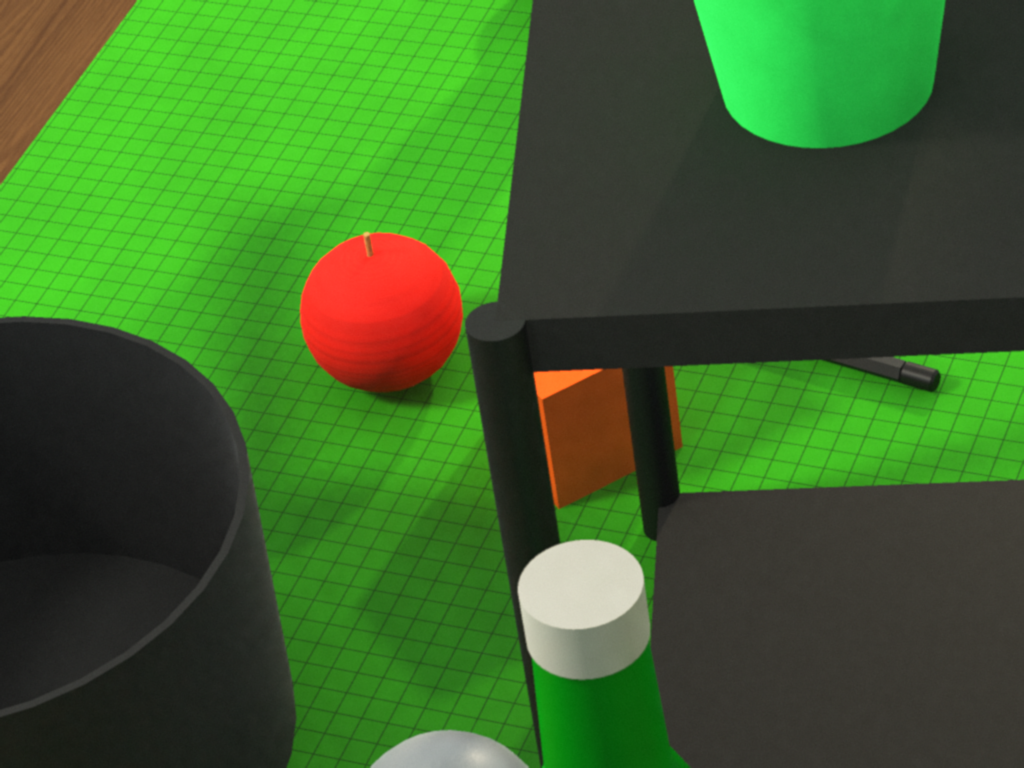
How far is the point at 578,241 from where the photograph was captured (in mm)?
873

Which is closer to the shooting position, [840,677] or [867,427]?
[840,677]

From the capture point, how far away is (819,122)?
88.2 centimetres

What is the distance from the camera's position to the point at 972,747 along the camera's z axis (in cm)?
115.0

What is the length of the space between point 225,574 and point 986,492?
28.8cm

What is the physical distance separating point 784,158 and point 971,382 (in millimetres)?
438

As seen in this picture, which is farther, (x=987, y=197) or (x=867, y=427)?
(x=867, y=427)

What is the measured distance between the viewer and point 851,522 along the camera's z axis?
123.7cm

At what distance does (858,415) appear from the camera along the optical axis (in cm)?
130.4

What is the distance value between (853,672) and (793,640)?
2.6 cm

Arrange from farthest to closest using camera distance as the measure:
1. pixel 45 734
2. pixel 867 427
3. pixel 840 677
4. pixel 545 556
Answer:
pixel 867 427 > pixel 840 677 > pixel 45 734 > pixel 545 556

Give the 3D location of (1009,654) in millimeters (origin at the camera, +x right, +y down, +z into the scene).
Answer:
(169, 92, 1179)

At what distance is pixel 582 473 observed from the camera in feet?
4.205

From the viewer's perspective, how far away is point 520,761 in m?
1.124

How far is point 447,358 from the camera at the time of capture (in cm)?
133.8

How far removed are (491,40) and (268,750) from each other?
0.437m

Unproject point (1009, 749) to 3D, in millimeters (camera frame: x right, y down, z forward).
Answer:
(164, 121, 1147)

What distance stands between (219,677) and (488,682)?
12.5 centimetres

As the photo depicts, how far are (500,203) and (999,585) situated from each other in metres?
0.317

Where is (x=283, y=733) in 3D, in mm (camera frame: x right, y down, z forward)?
(-79, 120, 1197)

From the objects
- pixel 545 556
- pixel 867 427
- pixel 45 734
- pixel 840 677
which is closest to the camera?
pixel 545 556

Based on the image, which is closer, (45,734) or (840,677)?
(45,734)

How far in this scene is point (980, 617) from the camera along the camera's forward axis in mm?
1194
